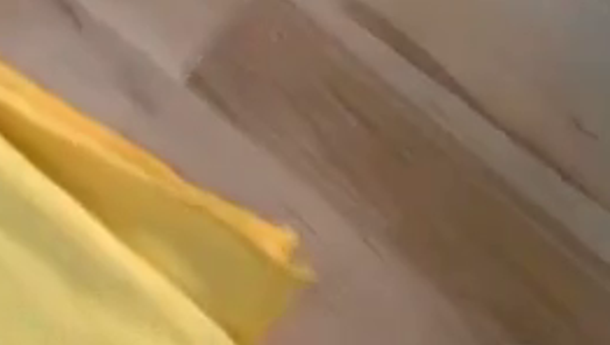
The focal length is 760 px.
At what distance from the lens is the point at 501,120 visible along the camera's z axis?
209 millimetres

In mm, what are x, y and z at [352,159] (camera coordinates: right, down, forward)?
(13, -3, 212)

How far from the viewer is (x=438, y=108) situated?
212 millimetres

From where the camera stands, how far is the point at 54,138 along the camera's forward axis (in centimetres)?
22.0

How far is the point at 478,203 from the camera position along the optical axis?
0.21 metres

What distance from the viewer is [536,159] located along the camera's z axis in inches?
8.13

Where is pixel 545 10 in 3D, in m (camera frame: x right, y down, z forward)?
(0.065, -0.043, 0.212)

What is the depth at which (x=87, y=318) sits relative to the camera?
0.700ft

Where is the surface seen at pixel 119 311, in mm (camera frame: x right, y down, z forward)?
(-53, 40, 211)

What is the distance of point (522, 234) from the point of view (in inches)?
8.03

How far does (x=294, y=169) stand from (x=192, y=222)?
3.3cm

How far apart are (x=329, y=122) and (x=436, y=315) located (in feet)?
0.20

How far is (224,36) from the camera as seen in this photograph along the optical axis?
0.22 meters

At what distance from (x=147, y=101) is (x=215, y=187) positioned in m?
0.03

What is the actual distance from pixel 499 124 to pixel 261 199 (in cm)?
6.8

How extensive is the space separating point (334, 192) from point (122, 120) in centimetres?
6.5

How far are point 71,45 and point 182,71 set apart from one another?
0.116 feet

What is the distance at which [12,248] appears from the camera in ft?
0.72
